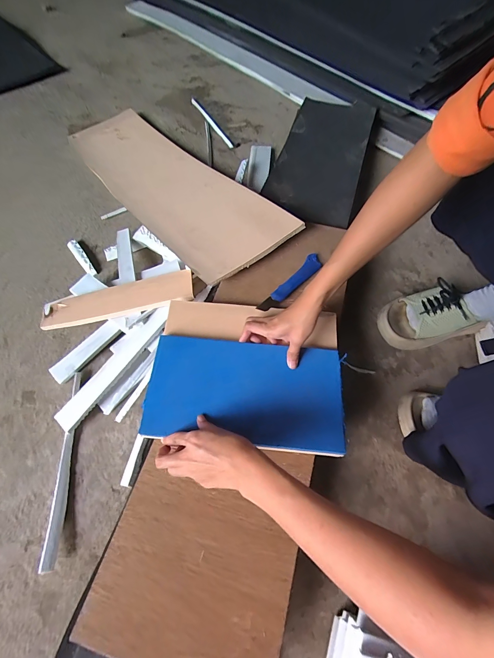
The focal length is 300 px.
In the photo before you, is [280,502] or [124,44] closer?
[280,502]

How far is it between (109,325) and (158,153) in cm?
49.6

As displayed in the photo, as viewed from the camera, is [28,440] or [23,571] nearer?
[23,571]

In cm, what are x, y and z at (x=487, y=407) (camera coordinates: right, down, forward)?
(15.9, 5.2, 19.8)

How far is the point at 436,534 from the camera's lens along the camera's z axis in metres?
0.431

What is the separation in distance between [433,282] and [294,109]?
29.60 inches

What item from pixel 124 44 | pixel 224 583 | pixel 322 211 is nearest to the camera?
pixel 224 583

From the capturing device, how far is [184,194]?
0.664 metres

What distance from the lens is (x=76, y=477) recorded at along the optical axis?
469mm

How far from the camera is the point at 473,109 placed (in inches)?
10.07

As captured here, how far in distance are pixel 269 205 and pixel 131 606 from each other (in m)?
0.649

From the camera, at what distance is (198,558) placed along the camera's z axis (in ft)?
1.201

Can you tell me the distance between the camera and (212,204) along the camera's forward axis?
2.075 ft

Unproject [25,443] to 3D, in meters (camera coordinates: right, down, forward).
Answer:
(-0.365, 0.189, 0.493)

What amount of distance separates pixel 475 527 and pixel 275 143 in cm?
100.6

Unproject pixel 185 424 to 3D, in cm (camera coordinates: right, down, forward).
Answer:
(-8.5, 13.3, 41.7)

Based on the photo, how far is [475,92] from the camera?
0.837 ft

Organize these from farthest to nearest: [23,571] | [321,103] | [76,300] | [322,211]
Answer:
[321,103], [322,211], [76,300], [23,571]

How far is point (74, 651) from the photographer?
33.6 cm

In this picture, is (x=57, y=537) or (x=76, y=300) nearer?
(x=57, y=537)

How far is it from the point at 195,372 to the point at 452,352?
18.68 inches

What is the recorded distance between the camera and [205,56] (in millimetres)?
1220

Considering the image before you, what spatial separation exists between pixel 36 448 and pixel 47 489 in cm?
7.2
